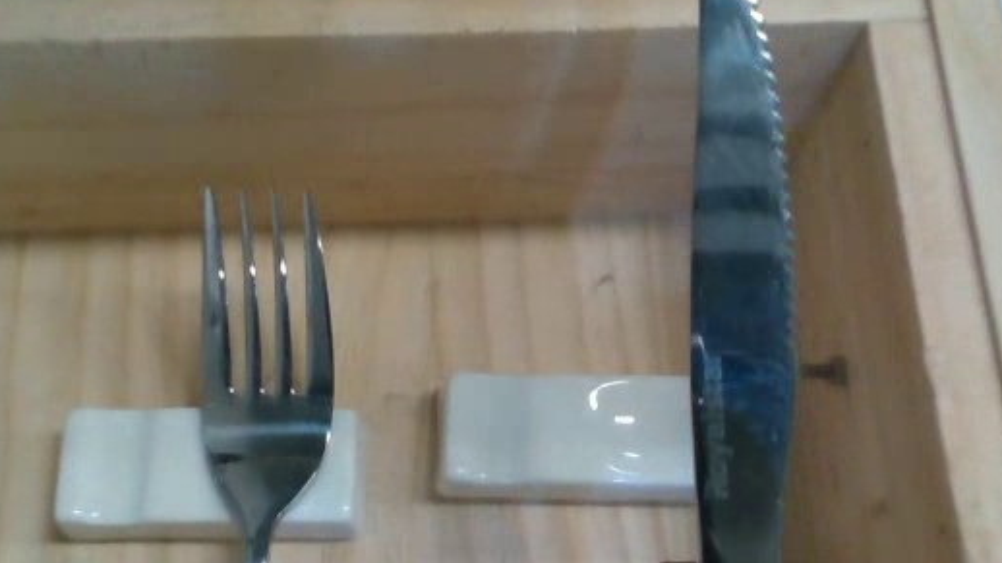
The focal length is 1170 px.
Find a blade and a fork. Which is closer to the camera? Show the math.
Blade: pixel (741, 204), depth ~ 17.0 cm
Fork: pixel (264, 436), depth ~ 29.5 cm
Comparison: 17.0 < 29.5
Closer: blade
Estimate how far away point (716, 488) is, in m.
0.17
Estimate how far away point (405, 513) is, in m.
0.31
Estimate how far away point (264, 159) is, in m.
0.30
